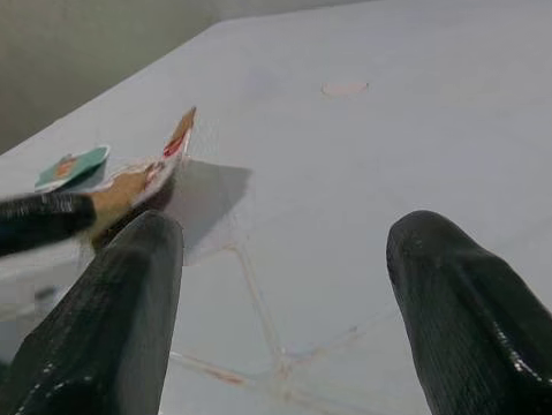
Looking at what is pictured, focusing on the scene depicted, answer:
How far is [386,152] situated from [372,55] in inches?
8.77

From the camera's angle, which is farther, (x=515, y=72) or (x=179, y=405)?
(x=515, y=72)

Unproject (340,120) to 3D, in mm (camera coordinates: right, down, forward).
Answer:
(57, -78, 417)

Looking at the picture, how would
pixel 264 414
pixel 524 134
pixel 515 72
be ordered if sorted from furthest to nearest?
1. pixel 515 72
2. pixel 524 134
3. pixel 264 414

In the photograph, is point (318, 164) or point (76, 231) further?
point (318, 164)

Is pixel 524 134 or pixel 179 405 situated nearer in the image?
pixel 179 405

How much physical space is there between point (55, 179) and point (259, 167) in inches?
8.36

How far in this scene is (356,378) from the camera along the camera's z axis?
211mm

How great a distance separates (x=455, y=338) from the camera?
72mm

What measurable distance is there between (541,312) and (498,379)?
11mm

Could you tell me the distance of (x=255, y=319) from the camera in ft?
0.82

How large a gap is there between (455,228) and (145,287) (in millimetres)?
58

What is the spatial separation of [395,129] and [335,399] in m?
0.24

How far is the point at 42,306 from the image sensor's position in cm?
29.4

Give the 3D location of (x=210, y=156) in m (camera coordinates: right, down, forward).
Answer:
(-0.059, -0.046, 0.413)

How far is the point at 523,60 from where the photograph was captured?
445mm

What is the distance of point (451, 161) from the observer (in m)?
0.33

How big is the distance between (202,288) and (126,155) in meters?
0.23

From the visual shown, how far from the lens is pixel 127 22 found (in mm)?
985

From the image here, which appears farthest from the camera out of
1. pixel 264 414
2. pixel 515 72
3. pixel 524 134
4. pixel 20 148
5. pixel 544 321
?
pixel 20 148

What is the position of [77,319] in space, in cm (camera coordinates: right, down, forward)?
(-2.7, 1.5, 6.2)

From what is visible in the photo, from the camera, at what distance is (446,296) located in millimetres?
74

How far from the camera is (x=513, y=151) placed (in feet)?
1.08
